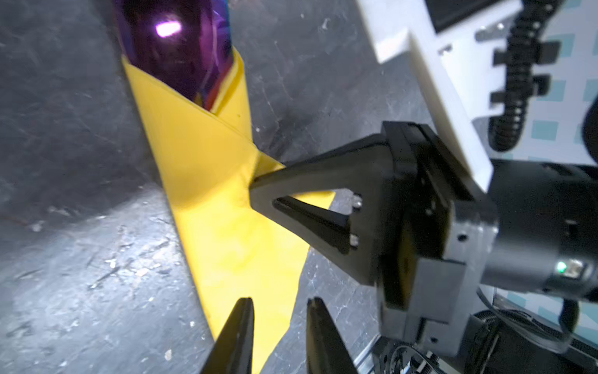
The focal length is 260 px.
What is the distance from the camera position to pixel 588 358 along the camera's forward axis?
26.4 centimetres

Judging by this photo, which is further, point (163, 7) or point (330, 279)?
point (330, 279)

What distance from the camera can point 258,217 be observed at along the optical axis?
0.163 metres

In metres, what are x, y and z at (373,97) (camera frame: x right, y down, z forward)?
(0.061, -0.070, 0.218)

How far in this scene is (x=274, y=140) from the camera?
16.5cm

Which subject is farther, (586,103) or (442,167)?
(586,103)

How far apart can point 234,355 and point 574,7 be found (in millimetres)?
561

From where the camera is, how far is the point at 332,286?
24.1 cm

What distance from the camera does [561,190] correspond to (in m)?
0.118

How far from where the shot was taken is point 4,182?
91 millimetres

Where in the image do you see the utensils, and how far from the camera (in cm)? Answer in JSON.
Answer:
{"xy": [167, 27], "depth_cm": 9.2}

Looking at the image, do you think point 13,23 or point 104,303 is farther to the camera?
point 104,303

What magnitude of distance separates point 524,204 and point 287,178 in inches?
4.01

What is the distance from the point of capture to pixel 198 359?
0.168 metres

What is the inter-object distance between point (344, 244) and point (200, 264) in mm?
78

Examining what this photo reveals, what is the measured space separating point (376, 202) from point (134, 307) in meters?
0.132

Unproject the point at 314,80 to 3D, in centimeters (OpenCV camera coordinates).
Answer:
(1.0, -6.8, 17.4)

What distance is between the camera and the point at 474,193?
0.095m
